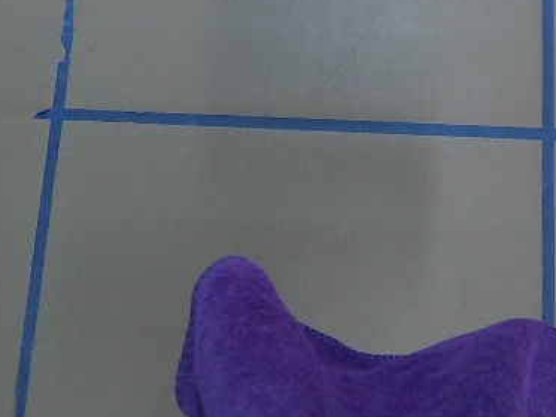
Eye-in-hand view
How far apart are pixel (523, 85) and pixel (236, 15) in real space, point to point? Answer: 245 mm.
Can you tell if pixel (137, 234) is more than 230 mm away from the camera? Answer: Yes.
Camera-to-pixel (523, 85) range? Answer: 551 mm.
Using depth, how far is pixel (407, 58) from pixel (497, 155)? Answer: 108 mm.
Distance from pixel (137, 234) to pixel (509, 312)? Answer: 297 mm.
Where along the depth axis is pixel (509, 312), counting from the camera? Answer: 522 mm.
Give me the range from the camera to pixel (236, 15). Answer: 579 mm.
